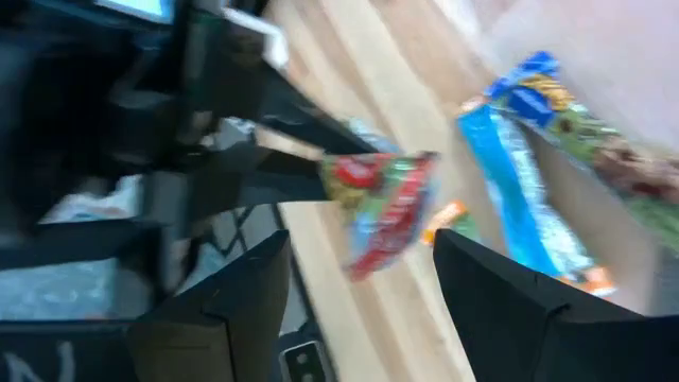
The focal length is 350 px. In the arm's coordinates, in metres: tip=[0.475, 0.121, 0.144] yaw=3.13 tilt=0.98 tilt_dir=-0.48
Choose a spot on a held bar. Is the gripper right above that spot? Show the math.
Held bar: pixel (382, 207)
Spot straight below the gripper: (543, 227)
Offset right in the image ~ -0.005 m
Offset up in the image ~ 0.013 m
Image right, in the arm's axes = (cos(yaw), sin(yaw)) = (cos(3.13), sin(3.13)) = (-1.000, 0.012)
Image up, in the arm's axes = (-sin(yaw), cos(yaw)) = (-0.012, -1.000)
Move = offset right * image right + offset up * image up = -0.005 * (-1.000, 0.012) + 0.013 * (-0.012, -1.000) = (0.005, -0.013) m
Goal = tip + move = (0.475, 0.121) + (0.005, -0.013) = (0.480, 0.108) m
Length of the move = sqrt(0.005**2 + (-0.013)**2) = 0.014 m
Lined up (within 0.02 m)? 0.014 < 0.02, so yes
